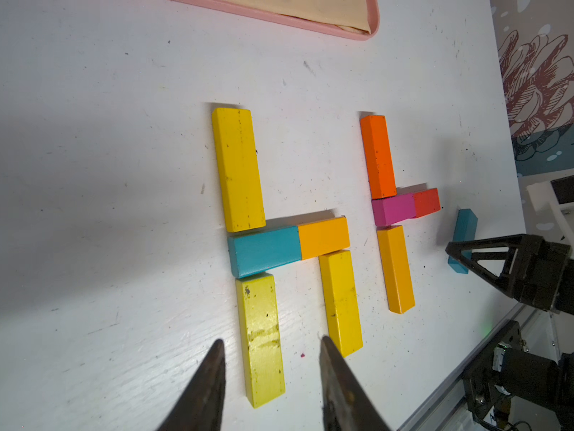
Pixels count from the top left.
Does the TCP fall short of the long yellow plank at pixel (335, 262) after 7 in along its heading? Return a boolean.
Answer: false
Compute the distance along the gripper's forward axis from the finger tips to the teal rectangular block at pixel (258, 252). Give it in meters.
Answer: The teal rectangular block at pixel (258, 252) is 0.094 m ahead.
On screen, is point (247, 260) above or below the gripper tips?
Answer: Point (247, 260) appears above the gripper tips in the picture.
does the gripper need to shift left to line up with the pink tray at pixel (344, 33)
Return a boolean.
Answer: false
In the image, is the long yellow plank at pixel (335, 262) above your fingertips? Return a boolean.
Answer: True.
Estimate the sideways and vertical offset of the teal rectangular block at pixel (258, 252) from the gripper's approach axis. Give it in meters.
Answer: The sideways and vertical offset from the gripper's axis to the teal rectangular block at pixel (258, 252) is 0.009 m left and 0.025 m down.
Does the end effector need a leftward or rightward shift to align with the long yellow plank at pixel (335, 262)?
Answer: Right, as far as I can tell.
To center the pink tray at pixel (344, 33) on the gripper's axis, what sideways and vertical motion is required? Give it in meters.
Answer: To line the gripper up with the pink tray at pixel (344, 33) in its own frame, it should move 0.083 m right and 0.132 m up.
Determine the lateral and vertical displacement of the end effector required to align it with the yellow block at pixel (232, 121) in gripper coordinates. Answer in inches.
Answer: The sideways and vertical offset from the gripper's axis to the yellow block at pixel (232, 121) is 1.2 in left and 2.4 in up.
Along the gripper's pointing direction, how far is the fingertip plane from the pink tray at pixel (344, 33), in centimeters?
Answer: 26.0 cm forward.
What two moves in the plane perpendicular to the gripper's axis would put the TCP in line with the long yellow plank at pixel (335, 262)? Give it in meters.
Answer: The sideways and vertical offset from the gripper's axis to the long yellow plank at pixel (335, 262) is 0.062 m right and 0.057 m down.
